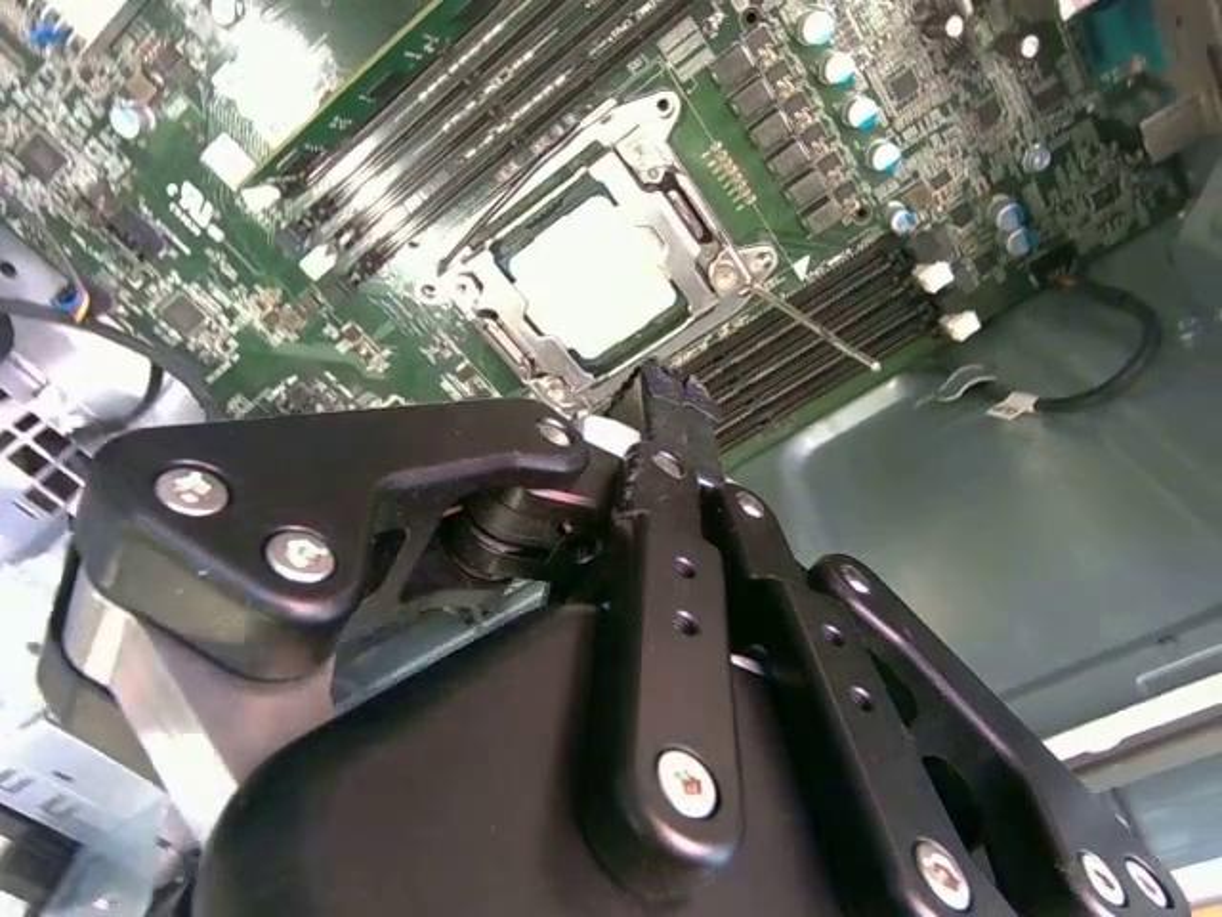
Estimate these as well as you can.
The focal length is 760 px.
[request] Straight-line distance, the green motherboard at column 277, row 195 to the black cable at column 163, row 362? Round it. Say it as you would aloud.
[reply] Eight centimetres.
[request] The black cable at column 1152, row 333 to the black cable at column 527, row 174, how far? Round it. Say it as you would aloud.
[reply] Eighteen centimetres.
